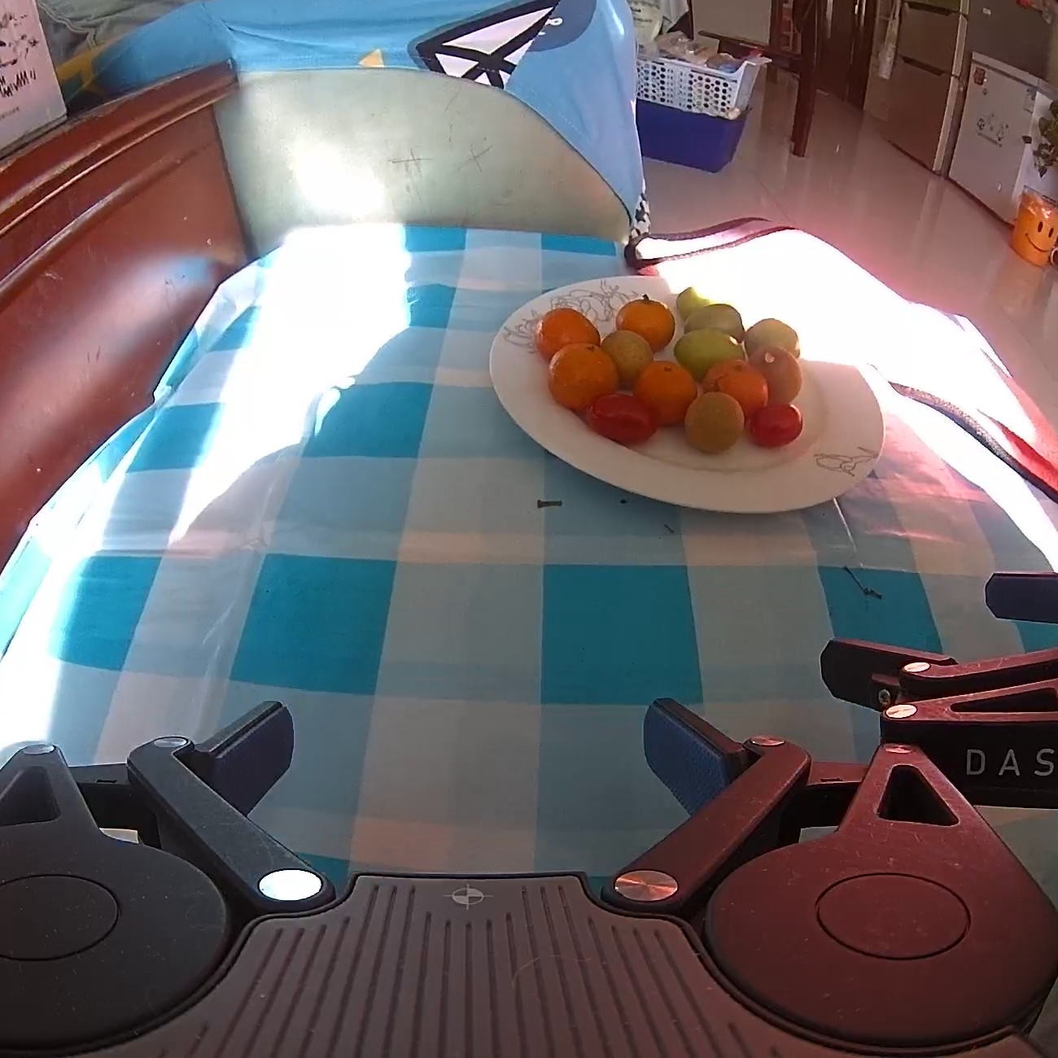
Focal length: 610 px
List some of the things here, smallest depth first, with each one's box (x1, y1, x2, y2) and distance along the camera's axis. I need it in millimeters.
1. green fruit: [684, 391, 745, 454]; 236 mm
2. red tomato: [748, 404, 803, 448]; 244 mm
3. white oval plate: [489, 277, 885, 513]; 244 mm
4. red tomato: [584, 393, 658, 445]; 248 mm
5. orange tangerine: [633, 361, 698, 426]; 250 mm
6. green fruit: [749, 348, 802, 404]; 253 mm
7. orange tangerine: [549, 343, 619, 411]; 255 mm
8. green fruit: [601, 330, 654, 388]; 267 mm
9. green fruit: [674, 330, 744, 382]; 271 mm
10. green fruit: [743, 318, 800, 357]; 273 mm
11. orange tangerine: [535, 308, 601, 360]; 278 mm
12. green fruit: [684, 304, 745, 341]; 283 mm
13. white plastic basket: [636, 57, 769, 119]; 1221 mm
14. blue plastic bin: [636, 99, 748, 173]; 1347 mm

